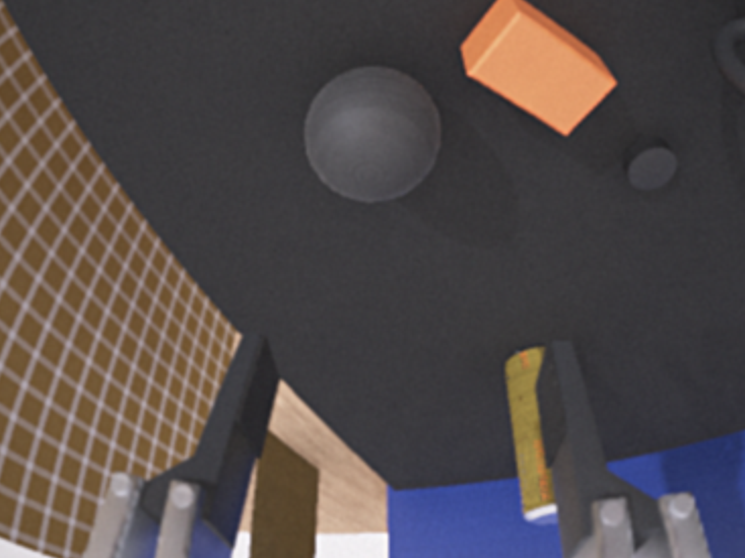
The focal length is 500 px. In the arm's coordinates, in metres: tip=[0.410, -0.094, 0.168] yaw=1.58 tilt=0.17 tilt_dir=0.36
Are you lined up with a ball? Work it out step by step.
Ball: at (372, 134)
Spot straight below the gripper: (404, 151)
Error right in the picture ≈ -0.011 m
Error up in the picture ≈ 0.008 m
Picture right, in the arm's axes = (cos(yaw), sin(yaw)) = (cos(1.58), sin(1.58)) = (-0.009, 1.000)
Picture up, in the arm's axes = (-sin(yaw), cos(yaw)) = (-1.000, -0.009)
Move = error right × picture right + error up × picture up = -0.011 × (-0.009, 1.000) + 0.008 × (-1.000, -0.009) = (-0.008, -0.011) m
Target = tip + move = (0.410, -0.094) + (-0.008, -0.011) = (0.402, -0.105) m
Distance to move = √((-0.008)² + (-0.011)²) = 0.014 m
Lined up (within 0.02 m)? 0.014 < 0.02, so yes
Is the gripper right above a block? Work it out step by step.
Block: at (536, 63)
Spot straight below the gripper: (404, 151)
Error right in the picture ≈ 0.051 m
Error up in the picture ≈ 0.027 m
Picture right, in the arm's axes = (cos(yaw), sin(yaw)) = (cos(1.58), sin(1.58)) = (-0.009, 1.000)
Picture up, in the arm's axes = (-sin(yaw), cos(yaw)) = (-1.000, -0.009)
Move = error right × picture right + error up × picture up = 0.051 × (-0.009, 1.000) + 0.027 × (-1.000, -0.009) = (-0.027, 0.051) m
Target = tip + move = (0.410, -0.094) + (-0.027, 0.051) = (0.383, -0.043) m
Distance to move = √((-0.027)² + 0.051²) = 0.058 m
Lined up (within 0.02 m)? 0.058 ≥ 0.02, so no
